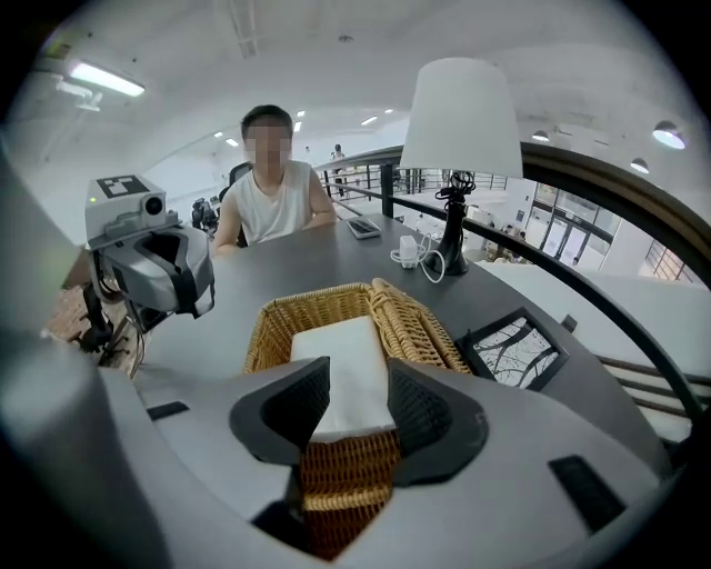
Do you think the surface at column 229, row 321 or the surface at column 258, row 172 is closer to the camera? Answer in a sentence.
Of the surface at column 229, row 321 and the surface at column 258, row 172, nearest the camera position is the surface at column 229, row 321.

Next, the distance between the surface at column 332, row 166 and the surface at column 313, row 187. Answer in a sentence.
Between the surface at column 332, row 166 and the surface at column 313, row 187, the distance is 93 cm.

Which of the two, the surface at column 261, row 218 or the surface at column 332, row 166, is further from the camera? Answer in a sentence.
Comparing the surface at column 261, row 218 with the surface at column 332, row 166, the object at greater depth is the surface at column 332, row 166.

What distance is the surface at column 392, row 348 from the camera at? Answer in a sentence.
The picture puts the surface at column 392, row 348 at a depth of 12 cm.

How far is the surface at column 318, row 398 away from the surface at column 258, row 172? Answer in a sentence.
The direct distance between the surface at column 318, row 398 and the surface at column 258, row 172 works out to 69 cm.

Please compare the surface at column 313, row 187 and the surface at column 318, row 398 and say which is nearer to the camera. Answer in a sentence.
When the surface at column 313, row 187 and the surface at column 318, row 398 are compared by distance to the camera, the closer is the surface at column 318, row 398.

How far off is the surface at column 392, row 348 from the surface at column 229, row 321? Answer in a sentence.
Taking depth into account, the surface at column 229, row 321 and the surface at column 392, row 348 are 31 cm apart.

